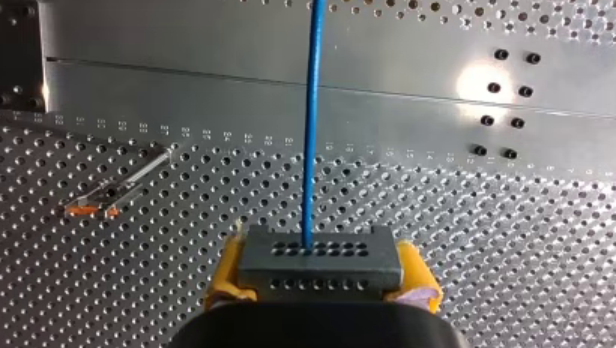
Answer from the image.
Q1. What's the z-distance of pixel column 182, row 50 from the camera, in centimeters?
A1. 42 cm

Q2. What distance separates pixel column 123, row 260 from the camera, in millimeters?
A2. 482 mm

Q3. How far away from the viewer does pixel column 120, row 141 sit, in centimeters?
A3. 44 cm

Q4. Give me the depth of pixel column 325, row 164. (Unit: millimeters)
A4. 449 mm

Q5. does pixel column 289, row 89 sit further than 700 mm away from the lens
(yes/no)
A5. no

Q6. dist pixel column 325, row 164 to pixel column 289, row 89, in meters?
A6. 0.08 m

